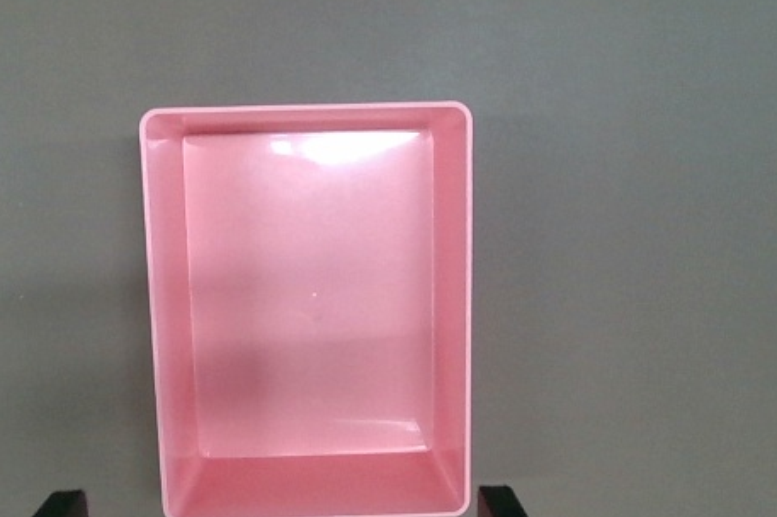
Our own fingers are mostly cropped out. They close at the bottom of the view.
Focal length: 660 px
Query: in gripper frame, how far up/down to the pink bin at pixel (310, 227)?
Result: The gripper should go 0.040 m up.
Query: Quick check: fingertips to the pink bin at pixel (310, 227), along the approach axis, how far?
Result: I'd say 0.423 m.
